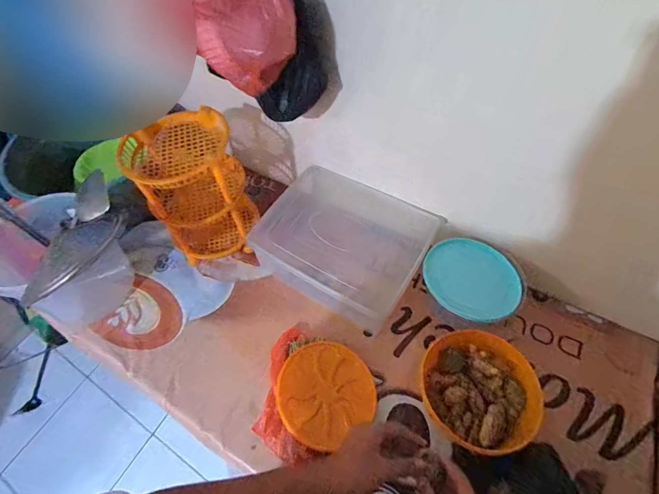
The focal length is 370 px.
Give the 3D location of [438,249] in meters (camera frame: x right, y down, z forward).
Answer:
(0.230, 0.002, 0.797)

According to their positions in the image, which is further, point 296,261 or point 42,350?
point 42,350

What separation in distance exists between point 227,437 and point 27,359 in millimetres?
1303

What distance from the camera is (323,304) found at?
2.860 ft

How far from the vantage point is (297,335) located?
805 millimetres

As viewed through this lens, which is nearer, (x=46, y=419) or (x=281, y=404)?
(x=281, y=404)

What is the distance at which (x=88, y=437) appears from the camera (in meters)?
1.44

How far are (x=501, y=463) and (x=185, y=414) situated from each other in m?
0.59

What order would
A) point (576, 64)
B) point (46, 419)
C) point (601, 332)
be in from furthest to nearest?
point (46, 419) > point (601, 332) > point (576, 64)

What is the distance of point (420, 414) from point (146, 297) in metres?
0.67

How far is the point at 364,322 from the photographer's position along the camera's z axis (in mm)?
852

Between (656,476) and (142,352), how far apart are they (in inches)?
38.23

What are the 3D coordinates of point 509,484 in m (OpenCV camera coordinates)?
(0.290, 0.384, 0.642)

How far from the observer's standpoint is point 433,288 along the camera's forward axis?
76.3 centimetres

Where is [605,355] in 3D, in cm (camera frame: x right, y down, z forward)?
(54.8, 21.2, 78.0)

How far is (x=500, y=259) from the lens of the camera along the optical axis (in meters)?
0.78

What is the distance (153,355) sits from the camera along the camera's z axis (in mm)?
807

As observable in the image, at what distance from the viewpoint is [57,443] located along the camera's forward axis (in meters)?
1.40

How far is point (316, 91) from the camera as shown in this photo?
2.191 ft

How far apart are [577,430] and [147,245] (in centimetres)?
102.2

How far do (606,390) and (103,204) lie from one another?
1.01m

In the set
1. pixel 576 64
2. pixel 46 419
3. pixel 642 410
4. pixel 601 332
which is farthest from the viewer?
pixel 46 419
